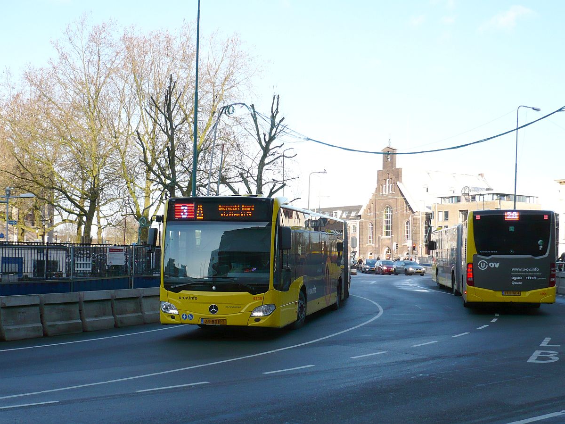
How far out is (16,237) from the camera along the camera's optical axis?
72615mm

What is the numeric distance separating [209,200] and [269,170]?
72.5ft

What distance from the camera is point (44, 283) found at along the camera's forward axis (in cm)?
1800

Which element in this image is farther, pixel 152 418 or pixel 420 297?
pixel 420 297

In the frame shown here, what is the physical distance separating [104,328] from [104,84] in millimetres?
25177

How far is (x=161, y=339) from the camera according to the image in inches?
541

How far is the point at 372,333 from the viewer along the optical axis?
48.7ft

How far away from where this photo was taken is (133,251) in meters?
22.1

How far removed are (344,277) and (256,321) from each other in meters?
10.7

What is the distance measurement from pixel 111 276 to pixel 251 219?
354 inches

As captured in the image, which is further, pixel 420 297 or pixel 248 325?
pixel 420 297

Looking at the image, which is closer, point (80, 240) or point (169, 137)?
point (169, 137)

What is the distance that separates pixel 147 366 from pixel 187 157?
27504mm

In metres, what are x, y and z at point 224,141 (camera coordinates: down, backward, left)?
(-3.93, -37.31, 3.25)

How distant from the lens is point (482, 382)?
8993 millimetres

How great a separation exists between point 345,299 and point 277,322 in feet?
39.5

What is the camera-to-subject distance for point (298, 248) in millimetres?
15516

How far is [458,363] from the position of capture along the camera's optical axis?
10.6m

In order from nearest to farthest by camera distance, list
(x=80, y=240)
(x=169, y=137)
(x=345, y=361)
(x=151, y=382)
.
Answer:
(x=151, y=382) < (x=345, y=361) < (x=169, y=137) < (x=80, y=240)

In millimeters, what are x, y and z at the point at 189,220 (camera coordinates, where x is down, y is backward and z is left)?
(174, -13788, 1917)

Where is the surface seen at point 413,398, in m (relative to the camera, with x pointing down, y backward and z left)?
(2.19, -7.91, -1.54)

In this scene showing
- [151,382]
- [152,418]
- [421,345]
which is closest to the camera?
[152,418]

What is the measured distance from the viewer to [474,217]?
1956 cm
